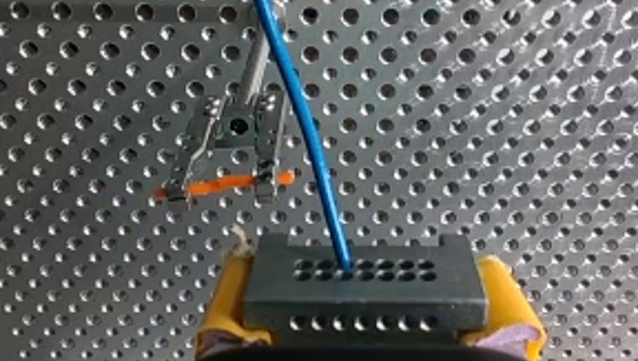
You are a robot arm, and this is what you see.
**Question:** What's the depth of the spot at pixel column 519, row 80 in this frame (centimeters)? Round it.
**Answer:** 34

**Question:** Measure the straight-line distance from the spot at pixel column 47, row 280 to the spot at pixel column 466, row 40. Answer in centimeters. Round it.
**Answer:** 29

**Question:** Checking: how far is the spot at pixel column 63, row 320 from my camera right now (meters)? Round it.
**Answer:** 0.44

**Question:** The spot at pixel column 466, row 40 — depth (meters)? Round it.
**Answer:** 0.33

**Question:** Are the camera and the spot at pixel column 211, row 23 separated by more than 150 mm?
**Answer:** yes

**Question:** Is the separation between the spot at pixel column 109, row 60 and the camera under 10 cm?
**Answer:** no

